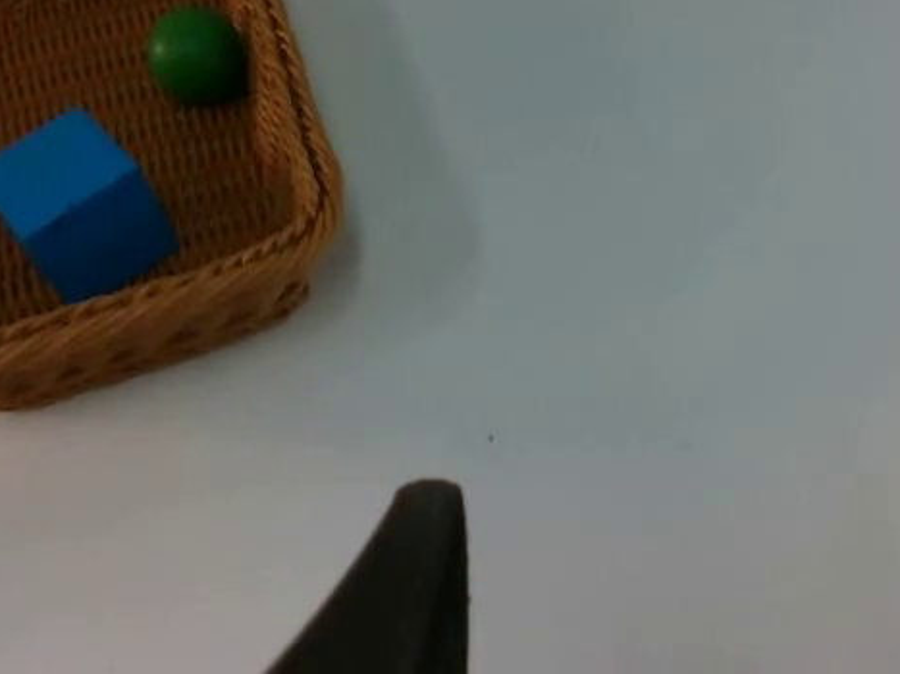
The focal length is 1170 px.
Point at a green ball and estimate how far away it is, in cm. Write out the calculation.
Location: (199, 62)
Opposite edges: (149, 56), (245, 56)
Apparent size = 245 - 149 = 96 px
Physical size ≈ 4.2 cm
Depth = focal length × physical size / apparent size = 1170 × 4.2 / 96 = 51.2 cm
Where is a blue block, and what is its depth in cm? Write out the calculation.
Location: (70, 193)
Opposite edges: (23, 244), (137, 168)
Apparent size = √((137 - 23)² + (244 - 168)²) = 137 px
Physical size ≈ 4.9 cm
Depth = focal length × physical size / apparent size = 1170 × 4.9 / 137 = 41.8 cm
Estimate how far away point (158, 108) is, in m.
0.552
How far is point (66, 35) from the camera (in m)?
0.591
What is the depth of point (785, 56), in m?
0.558
